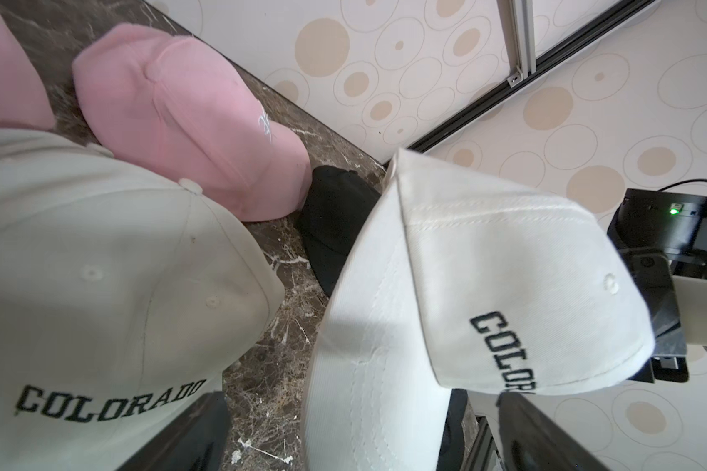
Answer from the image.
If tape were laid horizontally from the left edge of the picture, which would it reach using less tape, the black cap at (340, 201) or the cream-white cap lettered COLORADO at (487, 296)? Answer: The black cap.
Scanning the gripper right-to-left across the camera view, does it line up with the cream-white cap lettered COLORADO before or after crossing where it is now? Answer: Before.
